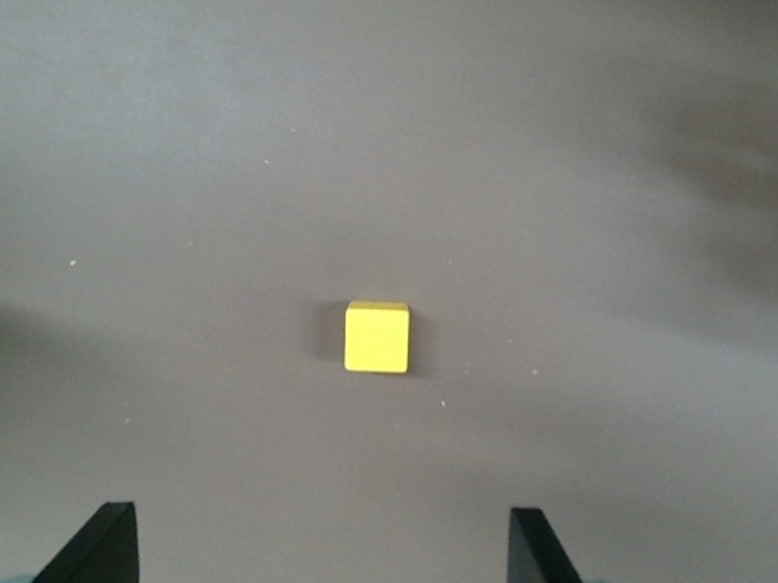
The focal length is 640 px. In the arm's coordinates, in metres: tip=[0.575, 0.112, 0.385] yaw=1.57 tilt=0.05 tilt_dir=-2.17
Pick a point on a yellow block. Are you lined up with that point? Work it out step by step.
Yellow block: at (375, 323)
Spot straight below the gripper: (370, 328)
Offset right in the image ≈ 0.004 m
Offset up in the image ≈ 0.004 m
Image right, in the arm's axes = (cos(yaw), sin(yaw)) = (cos(1.57), sin(1.57)) = (0.001, 1.000)
Image up, in the arm's axes = (-sin(yaw), cos(yaw)) = (-1.000, 0.001)
Move = offset right × image right + offset up × image up = 0.004 × (0.001, 1.000) + 0.004 × (-1.000, 0.001) = (-0.004, 0.004) m
Goal = tip + move = (0.575, 0.112) + (-0.004, 0.004) = (0.571, 0.116) m
Length of the move = √((-0.004)² + 0.004²) = 0.006 m
Lined up (within 0.02 m)? 0.006 < 0.02, so yes
